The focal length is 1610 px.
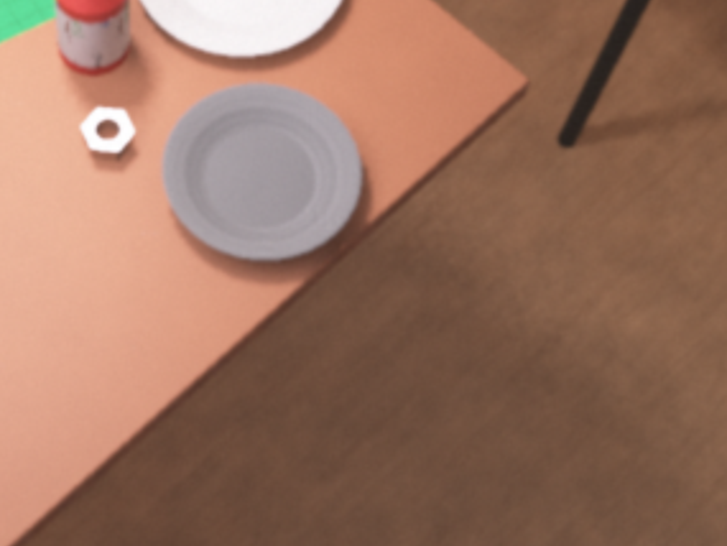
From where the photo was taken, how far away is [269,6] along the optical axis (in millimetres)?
1445

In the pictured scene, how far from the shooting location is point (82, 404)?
4.173 feet

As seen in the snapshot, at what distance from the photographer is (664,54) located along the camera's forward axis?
2537 mm

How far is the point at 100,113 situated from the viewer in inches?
53.52

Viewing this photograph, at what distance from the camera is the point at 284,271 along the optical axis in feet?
4.409

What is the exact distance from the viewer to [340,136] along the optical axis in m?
1.383
